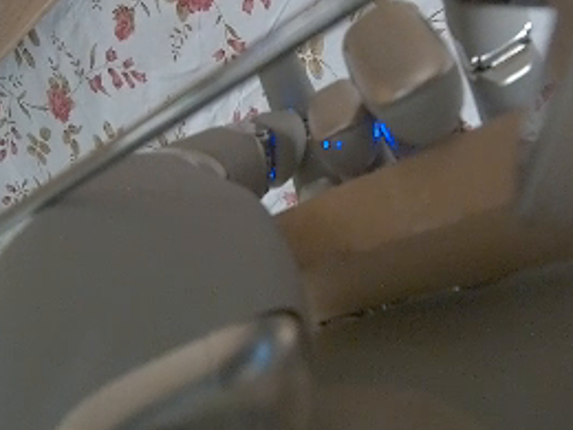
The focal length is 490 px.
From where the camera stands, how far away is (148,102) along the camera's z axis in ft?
2.127

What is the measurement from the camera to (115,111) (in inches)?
26.87

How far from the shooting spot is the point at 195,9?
0.564 metres

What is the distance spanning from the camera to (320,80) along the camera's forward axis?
0.519 m

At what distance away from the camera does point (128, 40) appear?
62.7 cm

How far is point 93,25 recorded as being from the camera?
2.121 ft

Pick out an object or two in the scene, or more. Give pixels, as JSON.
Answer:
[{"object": "wooden bar", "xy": [424, 208]}, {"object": "metal hook", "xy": [236, 67]}]

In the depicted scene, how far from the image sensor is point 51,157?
0.780 m

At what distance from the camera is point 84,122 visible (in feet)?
2.360
